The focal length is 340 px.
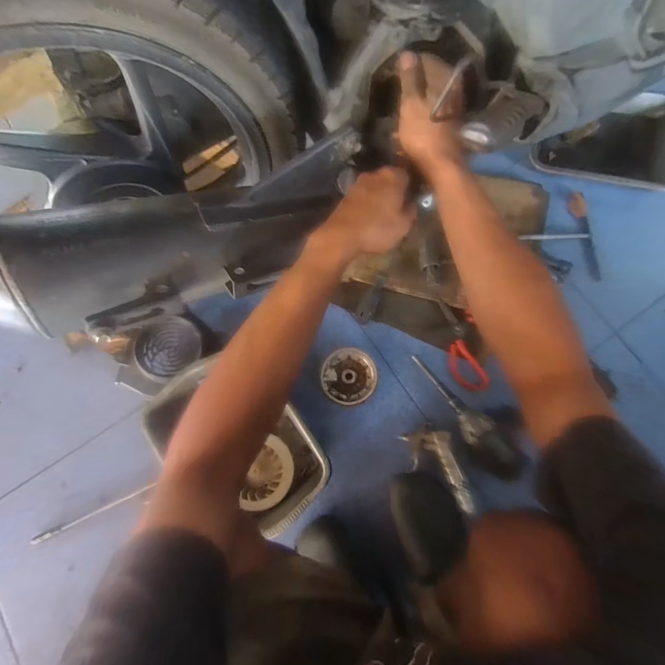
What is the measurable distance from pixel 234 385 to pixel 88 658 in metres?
0.16

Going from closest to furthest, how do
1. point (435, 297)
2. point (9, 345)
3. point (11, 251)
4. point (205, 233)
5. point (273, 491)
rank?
point (11, 251) < point (205, 233) < point (273, 491) < point (435, 297) < point (9, 345)

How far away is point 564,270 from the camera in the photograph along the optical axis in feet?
2.21

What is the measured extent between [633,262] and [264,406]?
845 mm

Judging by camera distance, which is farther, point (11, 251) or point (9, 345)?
point (9, 345)

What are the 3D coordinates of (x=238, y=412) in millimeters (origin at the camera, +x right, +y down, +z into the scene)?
(-75, 65, 277)

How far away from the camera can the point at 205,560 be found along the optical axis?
219 mm

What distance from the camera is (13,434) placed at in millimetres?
704

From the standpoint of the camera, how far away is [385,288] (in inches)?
26.21

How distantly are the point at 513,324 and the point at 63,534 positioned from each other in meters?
0.84

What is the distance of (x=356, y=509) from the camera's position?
0.62m

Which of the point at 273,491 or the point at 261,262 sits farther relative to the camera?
the point at 273,491

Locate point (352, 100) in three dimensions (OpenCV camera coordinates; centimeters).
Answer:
(2.1, -24.1, 35.6)

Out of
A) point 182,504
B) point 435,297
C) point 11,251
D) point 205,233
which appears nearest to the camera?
point 182,504

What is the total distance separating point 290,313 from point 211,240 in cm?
12.5

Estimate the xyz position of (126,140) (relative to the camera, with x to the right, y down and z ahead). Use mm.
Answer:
(-217, -203, 370)

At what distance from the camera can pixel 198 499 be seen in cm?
25.4

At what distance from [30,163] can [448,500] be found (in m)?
0.70

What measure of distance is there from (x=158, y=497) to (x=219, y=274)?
0.21m

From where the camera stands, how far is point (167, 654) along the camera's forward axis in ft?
0.62

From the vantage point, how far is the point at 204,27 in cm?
29.1

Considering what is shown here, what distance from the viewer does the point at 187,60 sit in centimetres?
31.8
